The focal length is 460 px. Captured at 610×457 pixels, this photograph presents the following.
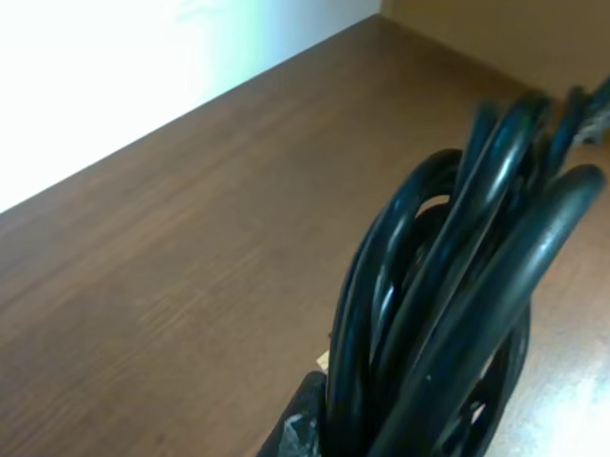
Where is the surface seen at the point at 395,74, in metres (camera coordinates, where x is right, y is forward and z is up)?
(0.155, 0.773, 0.263)

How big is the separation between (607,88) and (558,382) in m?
0.399

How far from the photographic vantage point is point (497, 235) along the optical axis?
7.8cm

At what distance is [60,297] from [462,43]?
76.3 centimetres

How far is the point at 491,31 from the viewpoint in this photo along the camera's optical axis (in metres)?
0.785

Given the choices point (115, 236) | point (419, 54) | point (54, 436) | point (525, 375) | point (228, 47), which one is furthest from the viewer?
point (419, 54)

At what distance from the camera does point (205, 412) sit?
1.345 ft

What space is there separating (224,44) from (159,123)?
0.143 meters

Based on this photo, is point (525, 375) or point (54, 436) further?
point (525, 375)

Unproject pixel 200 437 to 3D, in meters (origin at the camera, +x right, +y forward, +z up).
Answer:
(-0.087, 0.397, -0.177)

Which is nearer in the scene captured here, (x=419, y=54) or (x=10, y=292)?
(x=10, y=292)

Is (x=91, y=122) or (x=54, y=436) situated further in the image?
(x=91, y=122)

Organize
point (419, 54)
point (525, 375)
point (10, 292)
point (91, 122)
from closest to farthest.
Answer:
point (525, 375), point (10, 292), point (91, 122), point (419, 54)

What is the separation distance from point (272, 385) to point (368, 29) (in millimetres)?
702

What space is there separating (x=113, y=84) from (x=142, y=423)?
38.0 cm

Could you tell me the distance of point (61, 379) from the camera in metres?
0.428

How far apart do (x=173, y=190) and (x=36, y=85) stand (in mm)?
169

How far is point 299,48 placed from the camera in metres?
0.790

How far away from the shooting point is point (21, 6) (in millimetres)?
455

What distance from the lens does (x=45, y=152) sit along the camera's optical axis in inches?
21.54

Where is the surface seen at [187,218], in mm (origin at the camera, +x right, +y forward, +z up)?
(-133, 551, 11)

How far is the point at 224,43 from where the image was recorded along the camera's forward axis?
65.9 cm

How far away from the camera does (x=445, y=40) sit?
0.858 metres
